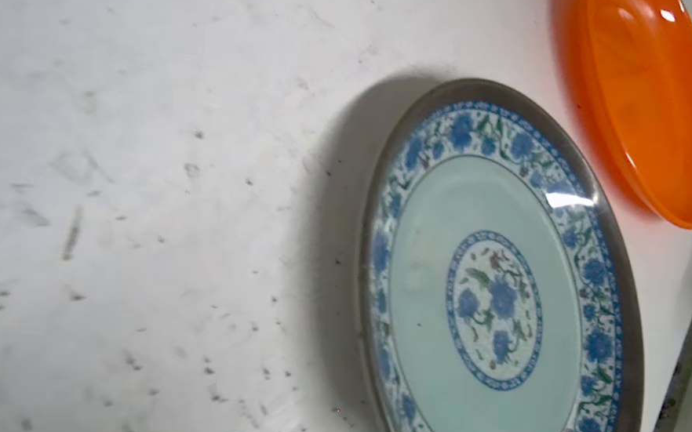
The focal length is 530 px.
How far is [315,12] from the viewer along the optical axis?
0.17m

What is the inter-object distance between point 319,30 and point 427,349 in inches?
3.85

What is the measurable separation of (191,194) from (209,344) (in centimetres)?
3.4

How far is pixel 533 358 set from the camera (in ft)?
0.63

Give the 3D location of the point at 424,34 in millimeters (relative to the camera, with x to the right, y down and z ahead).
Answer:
(28, -60, 202)

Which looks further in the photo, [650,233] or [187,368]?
[650,233]

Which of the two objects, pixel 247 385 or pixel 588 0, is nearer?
pixel 247 385

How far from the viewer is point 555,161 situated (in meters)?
0.21

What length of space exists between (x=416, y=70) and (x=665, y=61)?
8.70 inches

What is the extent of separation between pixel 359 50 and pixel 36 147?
10.3 centimetres

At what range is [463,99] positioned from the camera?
0.18 meters

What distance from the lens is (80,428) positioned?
103 millimetres

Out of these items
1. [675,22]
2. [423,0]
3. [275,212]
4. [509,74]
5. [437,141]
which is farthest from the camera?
[675,22]

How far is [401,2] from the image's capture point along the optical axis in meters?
0.20

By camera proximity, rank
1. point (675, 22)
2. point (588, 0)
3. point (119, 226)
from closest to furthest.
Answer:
1. point (119, 226)
2. point (588, 0)
3. point (675, 22)

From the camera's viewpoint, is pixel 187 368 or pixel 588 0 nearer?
pixel 187 368

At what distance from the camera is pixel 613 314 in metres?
0.22

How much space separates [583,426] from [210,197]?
0.16 m

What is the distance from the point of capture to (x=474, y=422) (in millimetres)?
167

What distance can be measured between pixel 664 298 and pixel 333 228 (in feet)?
0.72

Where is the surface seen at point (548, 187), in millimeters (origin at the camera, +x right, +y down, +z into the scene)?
(81, -10, 216)

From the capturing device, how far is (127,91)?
12.7 centimetres

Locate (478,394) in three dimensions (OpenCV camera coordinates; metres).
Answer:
(0.044, 0.056, 0.172)
